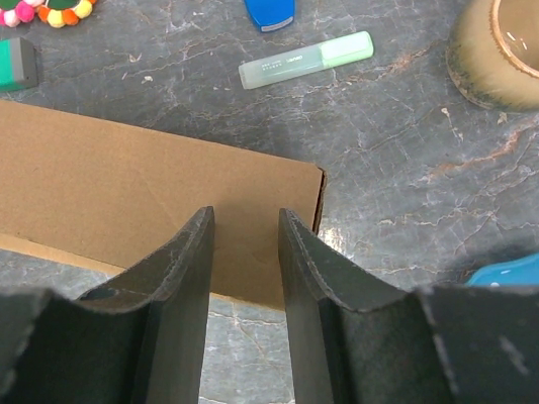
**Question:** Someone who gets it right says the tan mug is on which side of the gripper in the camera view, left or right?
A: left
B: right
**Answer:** B

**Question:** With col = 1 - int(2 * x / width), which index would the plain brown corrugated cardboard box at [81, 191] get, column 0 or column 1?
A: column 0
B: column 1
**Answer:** B

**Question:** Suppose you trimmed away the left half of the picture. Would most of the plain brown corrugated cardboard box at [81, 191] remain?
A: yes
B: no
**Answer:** B

